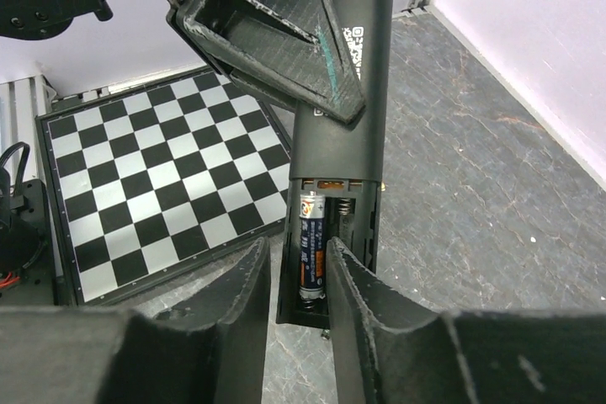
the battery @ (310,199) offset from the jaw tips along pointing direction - 0.011 m
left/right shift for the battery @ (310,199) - right by 0.005 m
